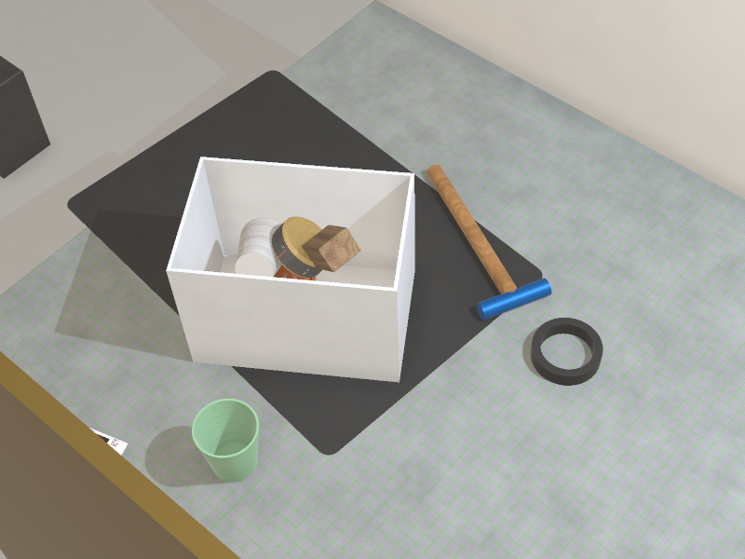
Along the camera's viewing axis, the surface at (538, 38) is 1.87 metres out.
The camera's distance to the hammer near (486, 255) comes out to 1.71 metres.
The estimated depth of the cup near (257, 249) from the camera is 1.55 metres.
